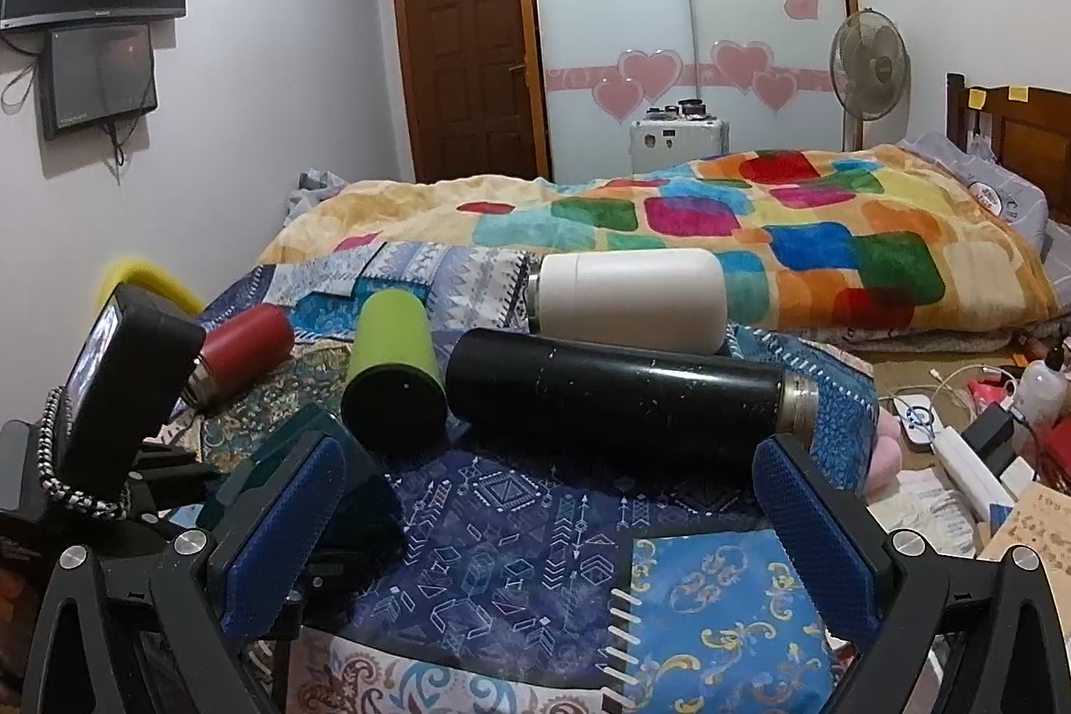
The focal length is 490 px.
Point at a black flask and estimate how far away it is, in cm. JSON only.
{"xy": [616, 392], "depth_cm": 24.3}
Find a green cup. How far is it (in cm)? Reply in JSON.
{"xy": [391, 373], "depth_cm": 26.9}
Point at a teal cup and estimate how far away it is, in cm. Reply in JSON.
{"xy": [368, 495], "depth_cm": 19.4}
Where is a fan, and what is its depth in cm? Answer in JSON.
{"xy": [868, 65], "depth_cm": 132.4}
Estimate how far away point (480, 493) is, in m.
0.251
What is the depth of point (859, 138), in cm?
176.1
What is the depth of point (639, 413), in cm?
23.6
